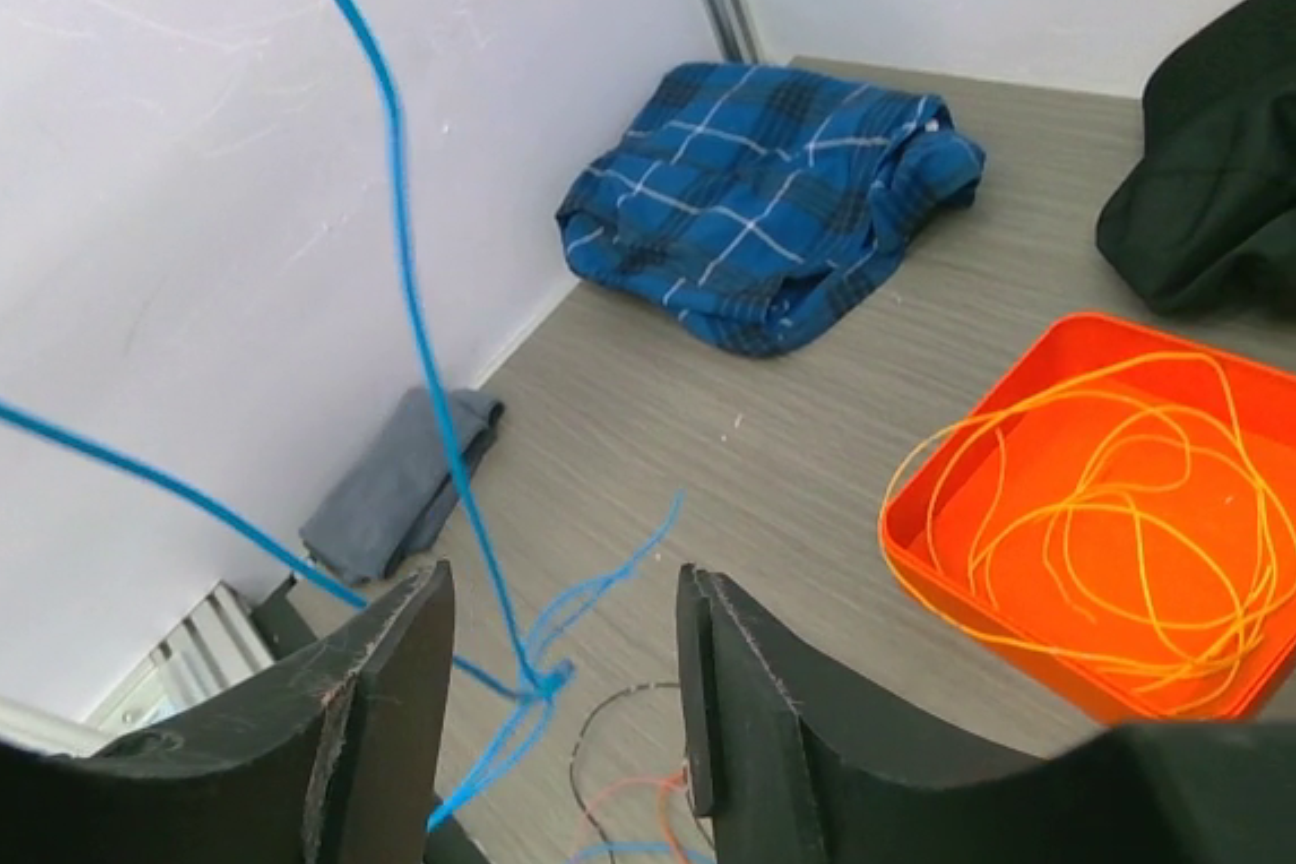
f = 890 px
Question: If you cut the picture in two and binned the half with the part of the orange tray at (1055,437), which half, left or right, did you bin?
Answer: right

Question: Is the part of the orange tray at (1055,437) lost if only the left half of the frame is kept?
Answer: yes

